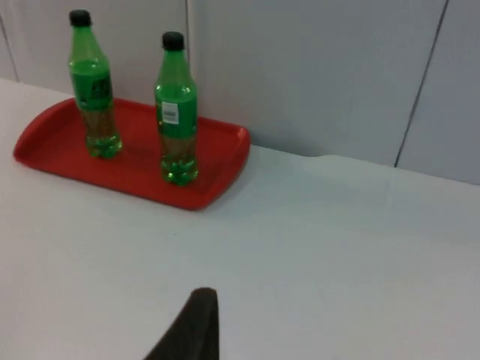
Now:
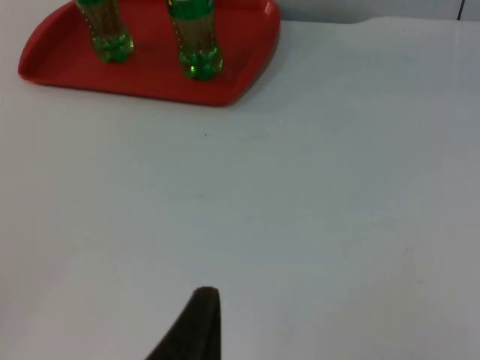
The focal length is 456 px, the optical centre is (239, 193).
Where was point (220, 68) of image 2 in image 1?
[195, 177]
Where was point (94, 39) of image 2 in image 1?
[88, 137]
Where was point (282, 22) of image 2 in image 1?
[251, 146]
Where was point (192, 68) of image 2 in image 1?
[170, 174]
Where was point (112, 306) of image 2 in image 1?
out of view
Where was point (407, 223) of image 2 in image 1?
[336, 335]
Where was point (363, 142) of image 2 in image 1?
[307, 259]
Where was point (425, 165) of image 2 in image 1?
[356, 286]
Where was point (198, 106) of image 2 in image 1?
[171, 207]
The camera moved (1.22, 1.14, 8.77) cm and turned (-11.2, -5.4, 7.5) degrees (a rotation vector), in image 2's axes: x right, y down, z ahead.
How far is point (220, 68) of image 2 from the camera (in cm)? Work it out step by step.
Same point in image 1: (195, 177)
Lens distortion: small
Without the rotation = (195, 177) rotated by (11.2, 5.4, -7.5) degrees = (230, 90)
Disparity in y = 90 - 68 = 22 px
Pixels from centre = 90 - 193 = -103 px
Depth = (focal length · move down - pixels from centre · move ahead) / disparity = (456 · 1.14 - (-103) · 8.77) / 22 = (519.84 - (-903.31)) / 22 = 1423.15 / 22 = 64.7 cm
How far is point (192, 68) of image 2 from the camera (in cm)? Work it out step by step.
Same point in image 1: (170, 174)
Lens distortion: small
Without the rotation = (170, 174) rotated by (11.2, 5.4, -7.5) degrees = (204, 90)
Disparity in y = 90 - 68 = 22 px
Pixels from centre = 90 - 193 = -103 px
Depth = (focal length · move down - pixels from centre · move ahead) / disparity = (456 · 1.14 - (-103) · 8.77) / 22 = (519.84 - (-903.31)) / 22 = 1423.15 / 22 = 64.7 cm
